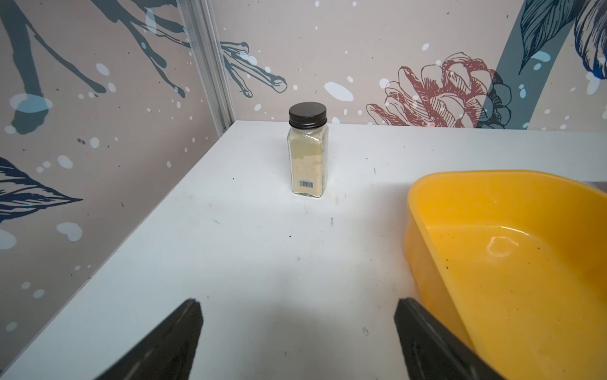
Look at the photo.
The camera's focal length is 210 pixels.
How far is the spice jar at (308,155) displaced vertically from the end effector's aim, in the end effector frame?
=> Up 0.7 centimetres
